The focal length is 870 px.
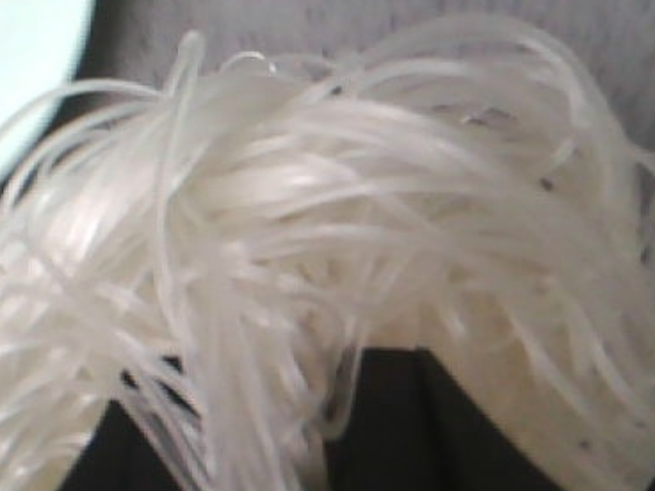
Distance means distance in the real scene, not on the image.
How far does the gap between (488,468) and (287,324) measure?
0.034 meters

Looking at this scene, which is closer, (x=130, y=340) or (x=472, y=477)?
(x=472, y=477)

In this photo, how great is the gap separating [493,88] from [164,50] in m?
0.139

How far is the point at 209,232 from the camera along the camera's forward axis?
0.397 ft

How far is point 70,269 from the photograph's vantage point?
12.4 centimetres

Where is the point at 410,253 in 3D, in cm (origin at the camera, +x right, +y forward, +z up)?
(1.2, 12.7, -0.1)

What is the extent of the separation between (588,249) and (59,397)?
0.083 meters

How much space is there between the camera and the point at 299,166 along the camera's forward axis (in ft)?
0.419

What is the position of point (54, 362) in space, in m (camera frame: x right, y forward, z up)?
(-0.039, 0.124, -0.017)

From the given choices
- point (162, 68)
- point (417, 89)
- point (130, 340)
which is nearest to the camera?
point (130, 340)

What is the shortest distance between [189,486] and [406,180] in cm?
5.6

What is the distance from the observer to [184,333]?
108 mm

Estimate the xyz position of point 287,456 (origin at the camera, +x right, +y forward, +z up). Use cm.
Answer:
(-0.4, 9.6, -2.3)

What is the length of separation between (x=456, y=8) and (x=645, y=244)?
3.59 inches

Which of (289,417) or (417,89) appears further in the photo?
(417,89)

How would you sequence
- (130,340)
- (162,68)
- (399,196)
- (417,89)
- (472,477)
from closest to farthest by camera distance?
(472,477) → (130,340) → (399,196) → (417,89) → (162,68)

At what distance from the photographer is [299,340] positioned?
11.0 cm

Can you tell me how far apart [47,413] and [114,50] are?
0.180 meters

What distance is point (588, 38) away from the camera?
27.5cm

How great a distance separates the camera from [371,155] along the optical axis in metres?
0.130

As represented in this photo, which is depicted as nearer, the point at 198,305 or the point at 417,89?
the point at 198,305

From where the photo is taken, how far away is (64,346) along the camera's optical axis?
12.3cm

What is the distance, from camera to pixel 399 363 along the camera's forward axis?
0.108 meters
